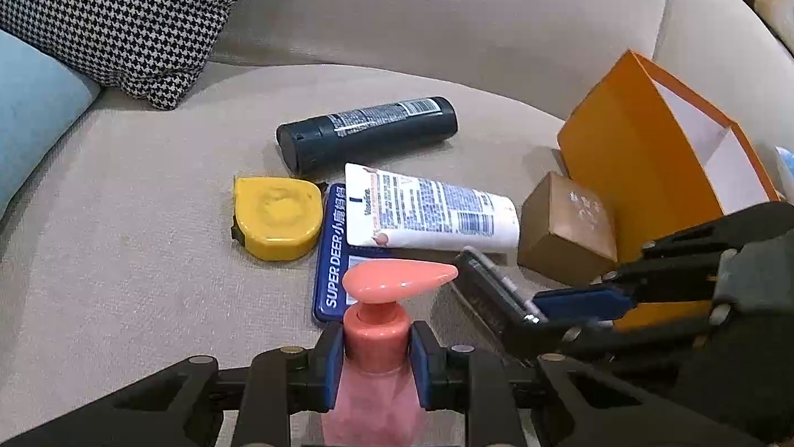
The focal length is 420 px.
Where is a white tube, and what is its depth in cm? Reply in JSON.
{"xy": [430, 210], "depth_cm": 24.0}
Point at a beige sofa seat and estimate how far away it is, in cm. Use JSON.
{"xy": [100, 280], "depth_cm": 19.1}
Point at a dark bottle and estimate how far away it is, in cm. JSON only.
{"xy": [369, 131], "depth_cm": 26.3}
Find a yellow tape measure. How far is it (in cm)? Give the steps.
Location: (276, 218)
Edge pixels: (233, 218), (322, 219)
Size in pixels = sqrt((322 - 233)**2 + (219 - 218)**2) = 89 px
Physical size ~ 5.0 cm
Distance = focal length * physical size / size in pixels = 420 * 5.0 / 89 = 23.6 cm
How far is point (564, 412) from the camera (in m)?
0.073
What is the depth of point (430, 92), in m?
0.359
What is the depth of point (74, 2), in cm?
20.0
